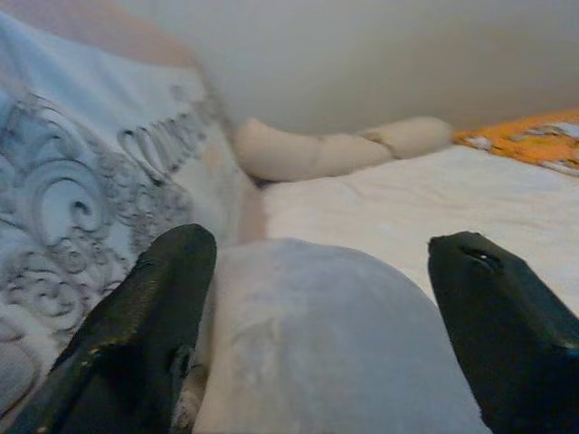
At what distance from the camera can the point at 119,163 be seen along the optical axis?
11.12 inches

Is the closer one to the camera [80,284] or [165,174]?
[80,284]

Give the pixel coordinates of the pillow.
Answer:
(316, 362)

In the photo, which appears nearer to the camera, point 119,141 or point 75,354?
point 75,354

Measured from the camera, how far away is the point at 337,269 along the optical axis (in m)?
0.329

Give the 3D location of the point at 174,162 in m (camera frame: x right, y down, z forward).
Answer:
(-0.139, -0.067, 0.435)

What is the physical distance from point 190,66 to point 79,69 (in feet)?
2.242

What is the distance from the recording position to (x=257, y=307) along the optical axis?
0.924 ft

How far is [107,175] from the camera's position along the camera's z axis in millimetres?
255

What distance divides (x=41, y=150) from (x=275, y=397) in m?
0.184

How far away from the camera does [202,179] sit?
0.542 m

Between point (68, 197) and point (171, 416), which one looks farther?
point (68, 197)

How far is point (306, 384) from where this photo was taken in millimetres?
205

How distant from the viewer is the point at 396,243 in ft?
2.329

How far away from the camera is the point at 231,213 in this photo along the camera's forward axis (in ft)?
2.134

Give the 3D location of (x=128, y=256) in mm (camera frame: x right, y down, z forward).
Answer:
(-108, 24, 242)

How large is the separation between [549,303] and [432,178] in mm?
999

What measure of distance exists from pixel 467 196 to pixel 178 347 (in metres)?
0.912
